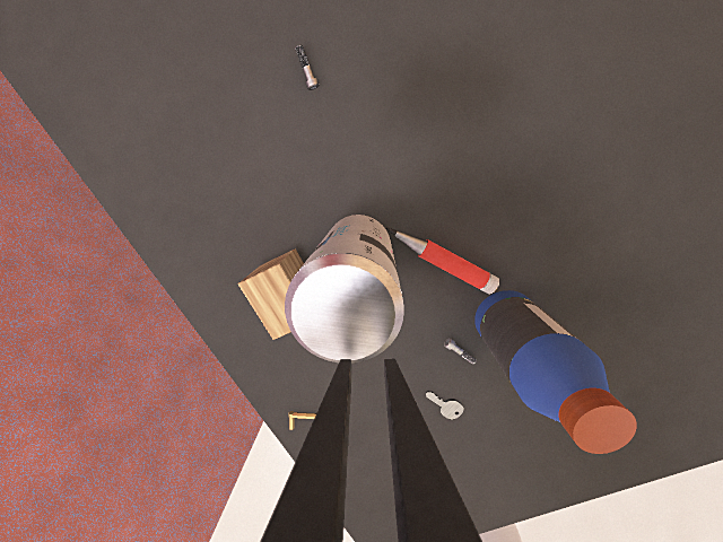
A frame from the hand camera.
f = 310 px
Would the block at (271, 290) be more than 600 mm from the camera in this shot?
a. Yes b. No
b
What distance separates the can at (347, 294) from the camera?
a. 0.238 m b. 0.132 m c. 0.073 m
b
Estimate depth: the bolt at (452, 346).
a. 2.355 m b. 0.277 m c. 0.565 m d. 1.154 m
b
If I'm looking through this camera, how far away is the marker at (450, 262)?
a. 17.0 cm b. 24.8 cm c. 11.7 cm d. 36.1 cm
b
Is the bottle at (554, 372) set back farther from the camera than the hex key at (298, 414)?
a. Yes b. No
b
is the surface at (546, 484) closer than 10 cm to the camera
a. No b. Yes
a
